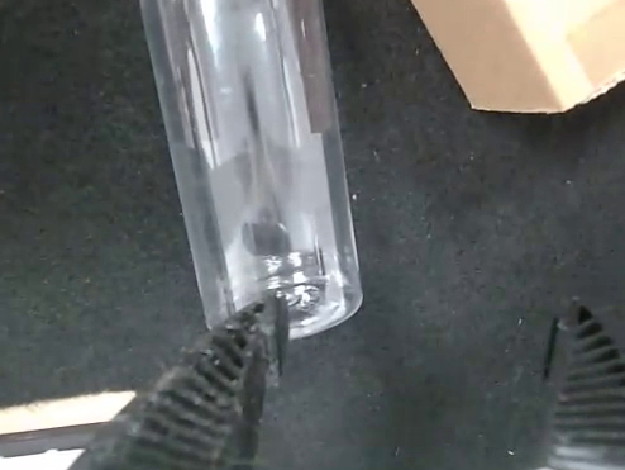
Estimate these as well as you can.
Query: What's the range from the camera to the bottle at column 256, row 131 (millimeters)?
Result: 137 mm.
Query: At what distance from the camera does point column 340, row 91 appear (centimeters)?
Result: 17.0 cm.
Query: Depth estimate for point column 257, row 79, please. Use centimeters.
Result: 13.4 cm.
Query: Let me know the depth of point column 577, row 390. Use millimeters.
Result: 93 mm.
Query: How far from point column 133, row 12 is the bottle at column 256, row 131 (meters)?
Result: 0.055 m.
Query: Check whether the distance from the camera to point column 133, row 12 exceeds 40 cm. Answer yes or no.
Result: No.
